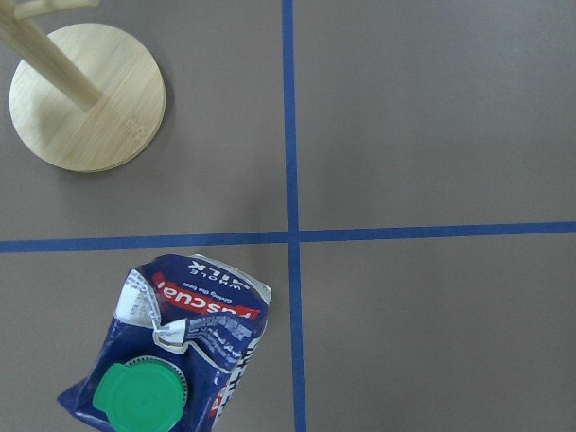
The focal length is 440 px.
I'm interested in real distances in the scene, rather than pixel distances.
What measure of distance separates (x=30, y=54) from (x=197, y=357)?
218 mm

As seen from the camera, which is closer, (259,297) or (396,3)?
(259,297)

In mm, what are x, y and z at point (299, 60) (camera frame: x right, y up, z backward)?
(10, 141, -397)

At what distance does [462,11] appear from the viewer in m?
0.408

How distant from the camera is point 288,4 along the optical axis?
1.314ft

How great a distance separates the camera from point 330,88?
396mm

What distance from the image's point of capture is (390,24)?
40.4 centimetres

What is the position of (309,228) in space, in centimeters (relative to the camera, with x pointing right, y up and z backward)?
(1.9, -1.1, -38.5)

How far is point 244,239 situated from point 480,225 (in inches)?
8.34

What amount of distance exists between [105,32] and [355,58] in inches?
8.58

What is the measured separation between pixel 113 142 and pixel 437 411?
1.177 feet

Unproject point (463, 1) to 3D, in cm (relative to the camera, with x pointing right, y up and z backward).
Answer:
(16.5, 20.1, -40.9)

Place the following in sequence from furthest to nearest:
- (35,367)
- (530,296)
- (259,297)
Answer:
1. (530,296)
2. (35,367)
3. (259,297)

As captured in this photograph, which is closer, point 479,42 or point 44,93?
point 44,93

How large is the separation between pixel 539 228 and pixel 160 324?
355 mm

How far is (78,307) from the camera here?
0.370m

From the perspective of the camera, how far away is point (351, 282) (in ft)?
1.257

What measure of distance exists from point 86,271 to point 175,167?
11.5 cm

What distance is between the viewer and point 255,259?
381 millimetres

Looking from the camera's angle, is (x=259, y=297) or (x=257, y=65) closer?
(x=259, y=297)

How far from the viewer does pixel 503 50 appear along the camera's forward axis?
0.408 metres

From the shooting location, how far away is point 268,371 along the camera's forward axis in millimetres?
373

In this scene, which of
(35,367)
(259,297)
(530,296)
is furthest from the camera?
(530,296)
